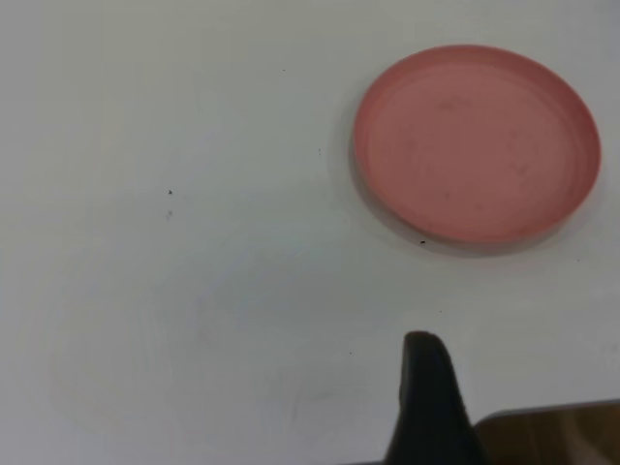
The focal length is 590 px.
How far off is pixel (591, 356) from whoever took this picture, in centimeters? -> 42.2 cm.
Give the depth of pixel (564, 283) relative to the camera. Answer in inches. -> 17.6 in.
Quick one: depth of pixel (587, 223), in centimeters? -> 46.9 cm.
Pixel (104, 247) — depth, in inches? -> 18.4 in.
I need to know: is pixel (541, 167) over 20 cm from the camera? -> Yes.
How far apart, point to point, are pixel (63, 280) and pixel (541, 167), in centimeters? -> 39.0 cm.
